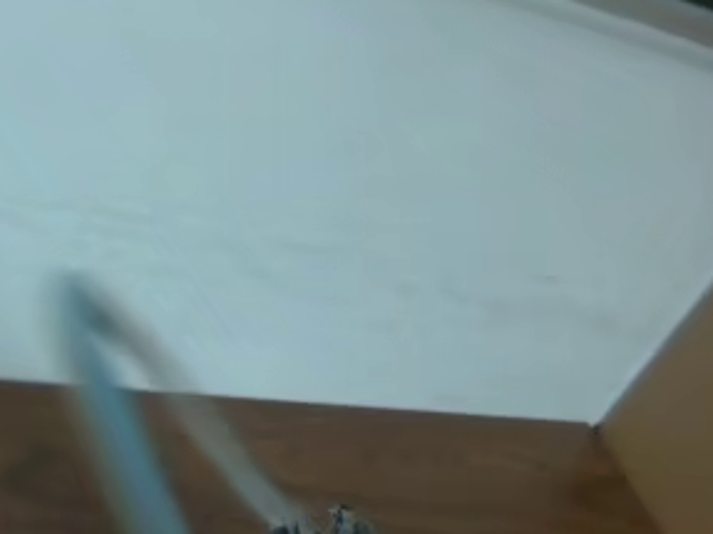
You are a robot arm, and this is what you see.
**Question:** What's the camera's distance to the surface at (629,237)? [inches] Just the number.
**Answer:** 26.7

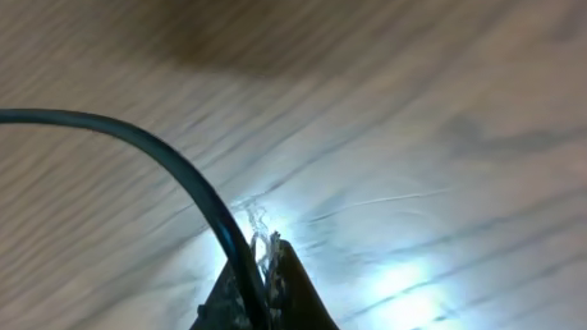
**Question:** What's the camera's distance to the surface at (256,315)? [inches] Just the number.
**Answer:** 2.6

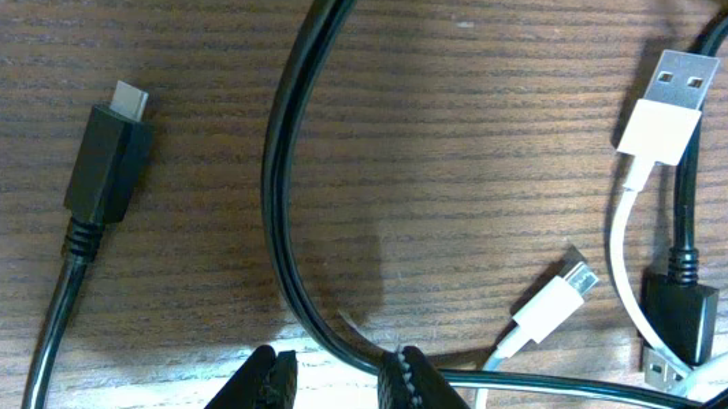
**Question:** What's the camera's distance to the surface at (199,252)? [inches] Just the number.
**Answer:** 3.8

